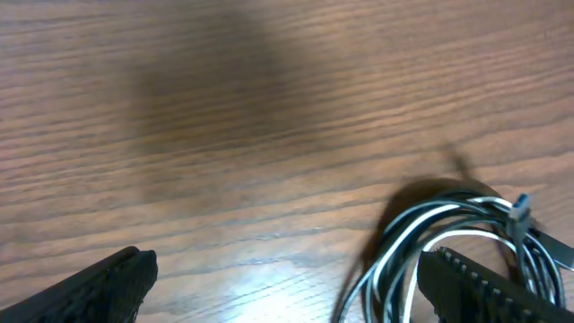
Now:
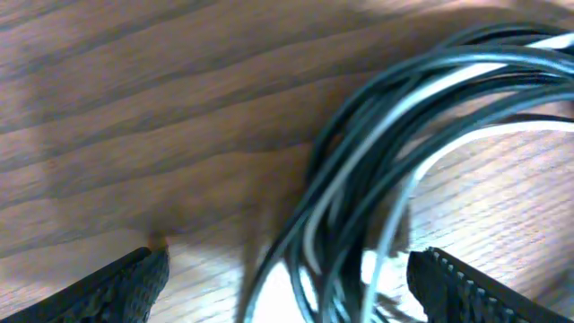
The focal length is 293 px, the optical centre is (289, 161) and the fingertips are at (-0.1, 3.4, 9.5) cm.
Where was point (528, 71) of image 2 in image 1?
[469, 210]
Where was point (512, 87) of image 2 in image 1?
[464, 215]
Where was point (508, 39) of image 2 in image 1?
[460, 195]
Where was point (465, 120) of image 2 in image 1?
[445, 226]
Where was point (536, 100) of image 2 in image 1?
[475, 221]
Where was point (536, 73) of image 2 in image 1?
[472, 211]
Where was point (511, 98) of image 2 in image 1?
[463, 219]
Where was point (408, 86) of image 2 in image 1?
[423, 210]
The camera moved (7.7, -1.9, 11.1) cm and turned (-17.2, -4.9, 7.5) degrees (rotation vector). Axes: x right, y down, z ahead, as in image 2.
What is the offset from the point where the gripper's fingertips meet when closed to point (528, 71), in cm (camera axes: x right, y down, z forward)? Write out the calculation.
Match in image 1: (469, 210)
Lens distortion: small, but the shift is too small to rely on once the turn is undone
Estimated depth ≈ 8.2 cm
Right of the camera ≈ 6.8 cm
Down from the camera ≈ -2.6 cm
From the fingertips = (right, down, depth) - fingertips = (6.8, -2.6, 8.2) - (-0.1, 3.4, 9.5) = (6.9, -6.0, -1.3) cm
Between the fingers? no
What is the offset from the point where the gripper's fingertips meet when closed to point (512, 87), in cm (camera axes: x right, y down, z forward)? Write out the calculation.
Match in image 1: (464, 215)
Lens distortion: small, but the shift is too small to rely on once the turn is undone
Estimated depth ≈ 8.3 cm
Right of the camera = (x - centre x) × depth / focal length = (512 - 289) × 8.3 / 293 = 6.3 cm
Down from the camera = (y - centre y) × depth / focal length = (87 - 161) × 8.3 / 293 = -2.1 cm
From the fingertips = (right, down, depth) - fingertips = (6.3, -2.1, 8.3) - (-0.1, 3.4, 9.5) = (6.4, -5.5, -1.2) cm
Between the fingers? no
